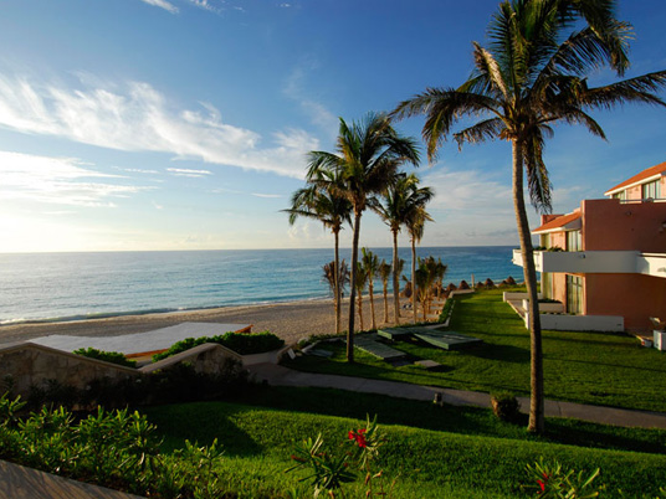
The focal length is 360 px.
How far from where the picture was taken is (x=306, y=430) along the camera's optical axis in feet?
23.1

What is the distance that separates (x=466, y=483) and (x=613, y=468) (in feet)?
8.09

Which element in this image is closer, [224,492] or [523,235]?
[224,492]

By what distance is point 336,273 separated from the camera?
69.9ft

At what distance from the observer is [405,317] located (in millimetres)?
35491

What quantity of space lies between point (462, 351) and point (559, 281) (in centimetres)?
1254

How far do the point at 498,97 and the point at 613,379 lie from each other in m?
9.02

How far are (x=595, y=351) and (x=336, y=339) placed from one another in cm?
1060

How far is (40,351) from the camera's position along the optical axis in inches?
290

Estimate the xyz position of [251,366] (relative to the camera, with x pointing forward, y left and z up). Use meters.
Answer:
(13.28, 3.01, -4.31)

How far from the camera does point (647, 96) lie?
7.40 m

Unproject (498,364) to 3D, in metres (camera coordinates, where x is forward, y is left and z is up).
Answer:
(12.99, -5.80, -4.04)

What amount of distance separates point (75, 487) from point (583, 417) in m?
9.83

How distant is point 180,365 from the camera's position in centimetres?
963

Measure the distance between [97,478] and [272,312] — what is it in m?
39.7

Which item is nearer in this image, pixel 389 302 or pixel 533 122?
pixel 533 122

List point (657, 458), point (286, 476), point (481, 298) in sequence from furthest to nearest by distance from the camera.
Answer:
1. point (481, 298)
2. point (657, 458)
3. point (286, 476)

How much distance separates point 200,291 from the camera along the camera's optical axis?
66924 millimetres

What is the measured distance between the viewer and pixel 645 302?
17.8 metres

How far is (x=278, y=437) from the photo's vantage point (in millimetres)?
6747

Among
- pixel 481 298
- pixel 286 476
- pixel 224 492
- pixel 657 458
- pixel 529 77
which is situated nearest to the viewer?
pixel 224 492

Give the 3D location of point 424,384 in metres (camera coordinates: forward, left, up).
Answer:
(11.01, -2.72, -4.04)
